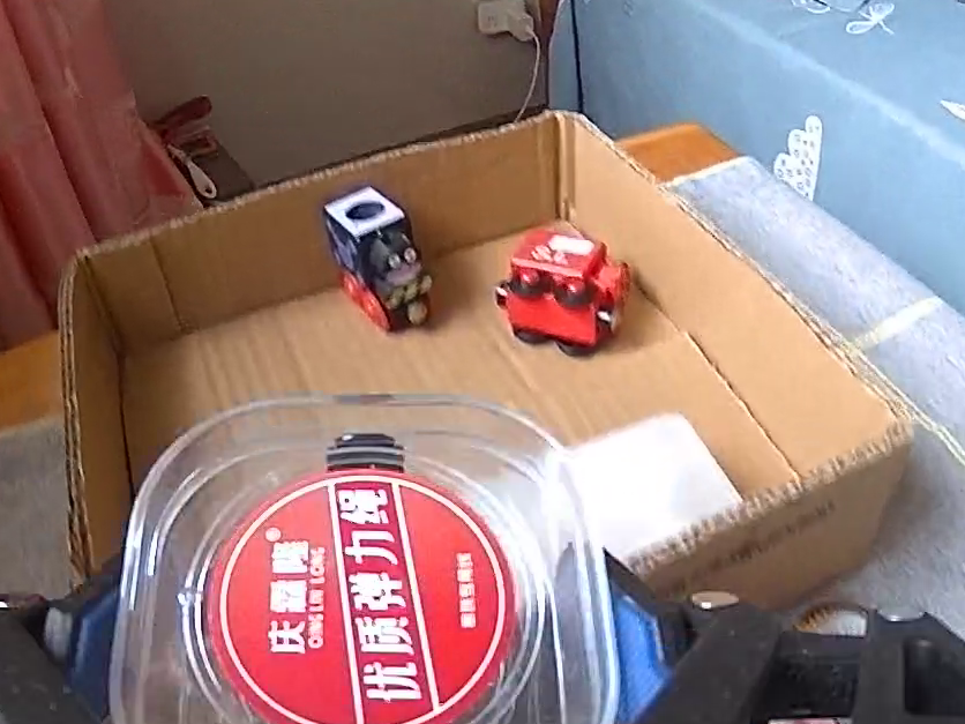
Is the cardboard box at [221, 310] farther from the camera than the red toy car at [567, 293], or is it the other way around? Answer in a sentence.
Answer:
Between the cardboard box at [221, 310] and the red toy car at [567, 293], the one lying at greater depth is the cardboard box.
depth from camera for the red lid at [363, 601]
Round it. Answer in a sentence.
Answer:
The red lid at [363, 601] has a depth from the camera of 12 centimeters.
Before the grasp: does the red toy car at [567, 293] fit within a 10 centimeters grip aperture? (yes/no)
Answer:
Yes
